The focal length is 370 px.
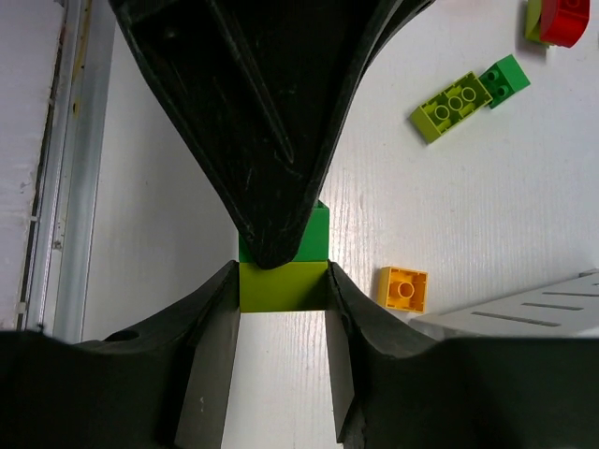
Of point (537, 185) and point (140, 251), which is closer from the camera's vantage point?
point (140, 251)

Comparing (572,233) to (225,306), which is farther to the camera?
(572,233)

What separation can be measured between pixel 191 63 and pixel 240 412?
0.250 meters

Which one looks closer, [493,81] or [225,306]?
[225,306]

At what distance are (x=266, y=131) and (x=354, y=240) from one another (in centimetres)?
20.9

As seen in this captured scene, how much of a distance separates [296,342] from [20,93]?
0.285 metres

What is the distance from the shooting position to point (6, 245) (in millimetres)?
259

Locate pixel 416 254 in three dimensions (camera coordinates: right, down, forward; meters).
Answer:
(0.098, 0.021, 0.309)

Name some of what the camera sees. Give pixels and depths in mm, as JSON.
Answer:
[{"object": "small green brick", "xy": [505, 79], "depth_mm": 312}, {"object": "long lime-yellow brick", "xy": [450, 106], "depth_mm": 321}, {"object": "orange brick", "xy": [402, 288], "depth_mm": 287}]

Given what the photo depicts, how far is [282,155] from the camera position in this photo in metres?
0.107

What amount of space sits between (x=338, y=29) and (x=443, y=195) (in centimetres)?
25.5

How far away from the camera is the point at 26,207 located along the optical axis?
0.870 ft

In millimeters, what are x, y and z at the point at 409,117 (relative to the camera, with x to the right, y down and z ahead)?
(98, -101, 328)

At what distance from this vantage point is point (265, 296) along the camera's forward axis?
0.133 m

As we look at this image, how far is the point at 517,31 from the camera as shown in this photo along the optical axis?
35.9 centimetres

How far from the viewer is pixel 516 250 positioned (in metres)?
0.323

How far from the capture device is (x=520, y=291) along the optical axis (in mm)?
318

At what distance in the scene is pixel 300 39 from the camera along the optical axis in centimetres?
9.5
